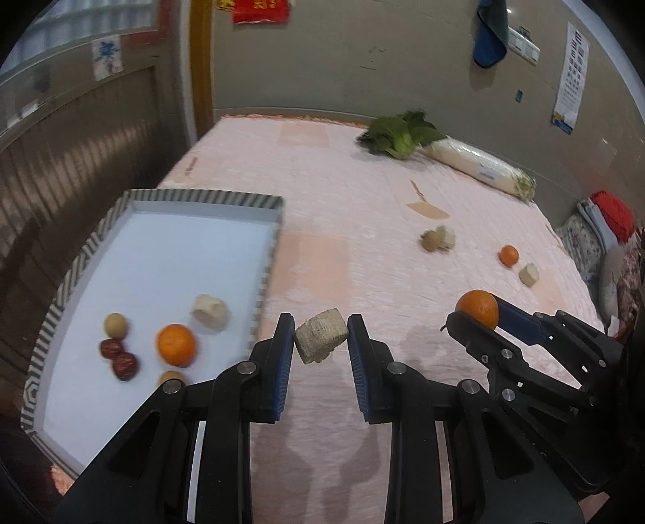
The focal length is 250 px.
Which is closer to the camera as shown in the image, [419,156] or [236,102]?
[419,156]

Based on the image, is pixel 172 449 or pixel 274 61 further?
pixel 274 61

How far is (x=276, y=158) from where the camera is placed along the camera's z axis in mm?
399

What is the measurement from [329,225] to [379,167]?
0.202m

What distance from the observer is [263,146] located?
42.8 cm

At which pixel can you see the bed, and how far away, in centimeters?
(343,202), 33.4 centimeters

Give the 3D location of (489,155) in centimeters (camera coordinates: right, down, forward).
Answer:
(39.3, -24.8, 43.3)

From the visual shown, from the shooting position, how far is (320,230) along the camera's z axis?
0.291 meters

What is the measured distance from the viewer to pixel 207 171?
358 mm

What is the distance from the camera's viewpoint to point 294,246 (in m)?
0.270

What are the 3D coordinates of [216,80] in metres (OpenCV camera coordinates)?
(-0.317, -0.567, 0.566)

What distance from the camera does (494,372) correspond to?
9.3cm

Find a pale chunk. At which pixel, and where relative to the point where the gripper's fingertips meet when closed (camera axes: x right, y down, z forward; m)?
(321,341), offset (0.002, 0.000, -0.024)

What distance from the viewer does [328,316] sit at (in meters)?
0.112

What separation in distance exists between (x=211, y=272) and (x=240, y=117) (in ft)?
1.628

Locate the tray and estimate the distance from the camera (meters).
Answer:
(264, 278), 0.196 meters

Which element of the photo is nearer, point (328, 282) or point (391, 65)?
point (328, 282)

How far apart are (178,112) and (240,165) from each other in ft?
1.290

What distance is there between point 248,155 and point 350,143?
214 millimetres

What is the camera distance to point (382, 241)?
0.961 ft
